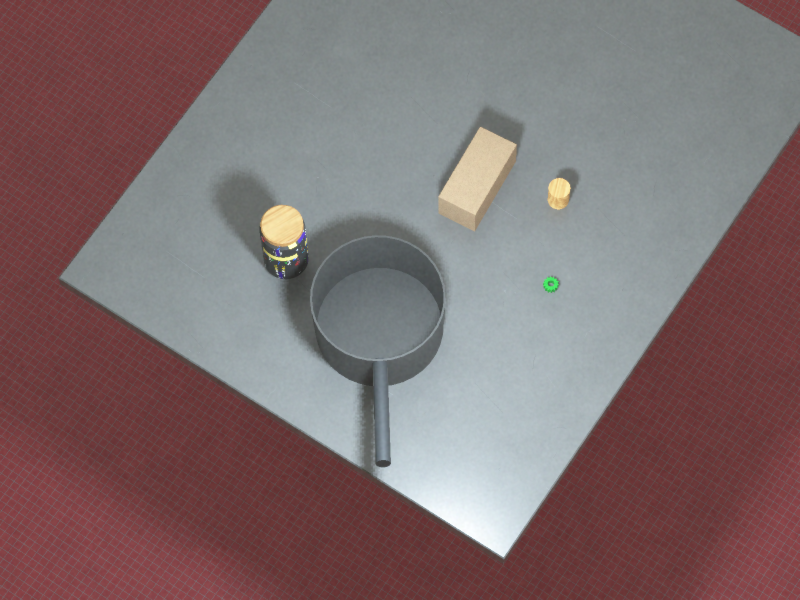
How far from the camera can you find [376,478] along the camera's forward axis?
14.032ft

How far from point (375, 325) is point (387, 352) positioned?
0.047 meters

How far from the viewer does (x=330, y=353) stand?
14.047 ft

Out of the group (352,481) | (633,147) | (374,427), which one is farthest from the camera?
(352,481)

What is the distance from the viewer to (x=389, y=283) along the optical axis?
438.7 cm

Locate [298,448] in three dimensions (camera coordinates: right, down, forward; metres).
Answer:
(-0.178, 0.261, 5.081)

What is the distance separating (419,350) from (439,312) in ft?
0.464

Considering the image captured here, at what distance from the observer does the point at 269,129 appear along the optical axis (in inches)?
176.83

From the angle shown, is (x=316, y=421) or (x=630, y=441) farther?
(x=630, y=441)

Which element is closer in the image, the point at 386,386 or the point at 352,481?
the point at 386,386

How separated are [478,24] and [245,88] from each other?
1.251 ft

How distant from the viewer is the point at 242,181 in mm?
4459

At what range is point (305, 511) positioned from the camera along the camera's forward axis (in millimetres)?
5038

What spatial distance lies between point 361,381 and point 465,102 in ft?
1.621

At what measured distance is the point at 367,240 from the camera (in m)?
4.303

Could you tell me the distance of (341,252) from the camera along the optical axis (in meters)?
4.304

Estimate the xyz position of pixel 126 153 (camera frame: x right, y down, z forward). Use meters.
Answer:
(-0.501, -0.268, 5.300)

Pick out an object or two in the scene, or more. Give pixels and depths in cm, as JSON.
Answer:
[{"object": "pot", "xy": [378, 318], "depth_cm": 436.6}, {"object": "cylinder", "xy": [558, 193], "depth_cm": 439.7}]
